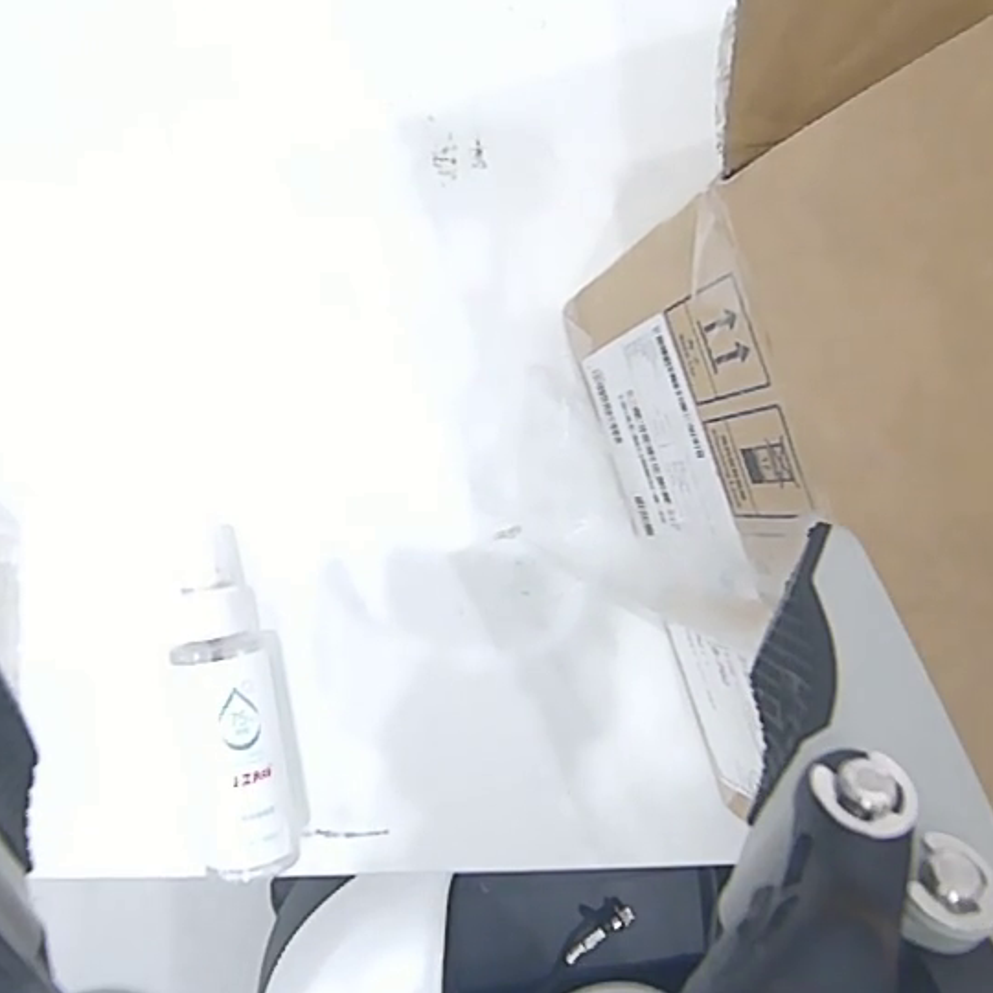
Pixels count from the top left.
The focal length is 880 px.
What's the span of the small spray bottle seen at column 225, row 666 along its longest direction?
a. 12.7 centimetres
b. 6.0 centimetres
a
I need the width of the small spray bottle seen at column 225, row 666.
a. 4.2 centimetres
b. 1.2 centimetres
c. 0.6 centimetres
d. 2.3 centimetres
a
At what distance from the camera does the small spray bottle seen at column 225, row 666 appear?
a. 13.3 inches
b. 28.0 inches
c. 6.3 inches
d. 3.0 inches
a
